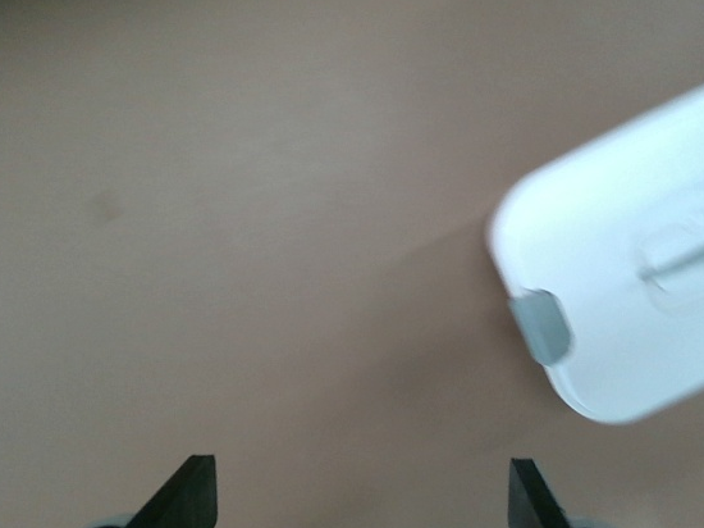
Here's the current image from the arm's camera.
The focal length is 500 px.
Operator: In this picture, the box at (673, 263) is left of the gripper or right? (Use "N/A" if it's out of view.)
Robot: Right.
